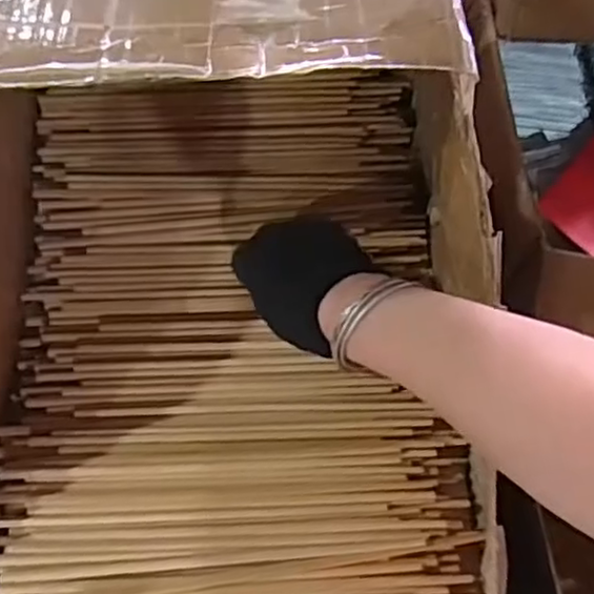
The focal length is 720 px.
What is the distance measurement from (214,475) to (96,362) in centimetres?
12.3

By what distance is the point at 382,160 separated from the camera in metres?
0.563

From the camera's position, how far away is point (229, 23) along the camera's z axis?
41.0 centimetres

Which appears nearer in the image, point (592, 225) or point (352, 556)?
point (352, 556)

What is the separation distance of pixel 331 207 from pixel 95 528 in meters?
0.281

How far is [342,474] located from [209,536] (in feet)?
0.280

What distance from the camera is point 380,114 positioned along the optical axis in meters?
0.572

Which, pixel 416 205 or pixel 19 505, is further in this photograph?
pixel 416 205

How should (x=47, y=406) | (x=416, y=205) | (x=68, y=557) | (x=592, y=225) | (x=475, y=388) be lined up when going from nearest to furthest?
(x=475, y=388) → (x=68, y=557) → (x=47, y=406) → (x=416, y=205) → (x=592, y=225)

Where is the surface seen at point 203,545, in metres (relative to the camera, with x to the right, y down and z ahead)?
(-0.053, 0.141, 0.418)

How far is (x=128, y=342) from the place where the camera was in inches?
19.89

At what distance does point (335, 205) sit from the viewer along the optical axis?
55.6 cm

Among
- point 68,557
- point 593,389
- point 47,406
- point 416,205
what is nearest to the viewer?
point 593,389

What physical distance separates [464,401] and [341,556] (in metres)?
0.135

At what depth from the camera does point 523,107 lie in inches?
30.05

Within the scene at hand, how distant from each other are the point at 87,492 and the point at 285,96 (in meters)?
0.326

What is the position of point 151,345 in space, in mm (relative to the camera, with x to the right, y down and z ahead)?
(-101, 33, 505)

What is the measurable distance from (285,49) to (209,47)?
4.2 cm

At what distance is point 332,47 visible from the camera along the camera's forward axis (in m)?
0.394

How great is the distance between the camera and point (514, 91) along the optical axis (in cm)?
77.9

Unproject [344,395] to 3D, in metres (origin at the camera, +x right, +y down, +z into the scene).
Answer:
(0.031, 0.064, 0.474)

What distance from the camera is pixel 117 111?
0.546 m
